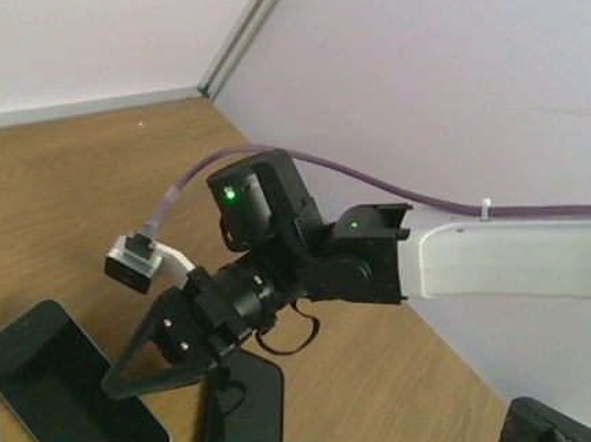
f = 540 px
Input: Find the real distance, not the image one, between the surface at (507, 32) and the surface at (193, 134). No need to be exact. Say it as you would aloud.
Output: sixteen inches
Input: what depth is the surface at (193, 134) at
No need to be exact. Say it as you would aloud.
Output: twenty-nine inches
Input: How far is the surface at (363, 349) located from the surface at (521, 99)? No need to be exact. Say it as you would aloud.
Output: fifteen inches
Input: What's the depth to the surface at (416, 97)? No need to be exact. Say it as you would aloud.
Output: thirty inches
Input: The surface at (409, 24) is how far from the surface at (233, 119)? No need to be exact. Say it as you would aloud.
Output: twelve inches
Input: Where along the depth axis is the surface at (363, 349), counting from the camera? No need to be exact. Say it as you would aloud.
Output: twenty-six inches
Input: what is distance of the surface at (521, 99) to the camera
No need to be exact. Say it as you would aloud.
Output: twenty-eight inches
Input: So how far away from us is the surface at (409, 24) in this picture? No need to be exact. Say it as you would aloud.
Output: twenty-nine inches
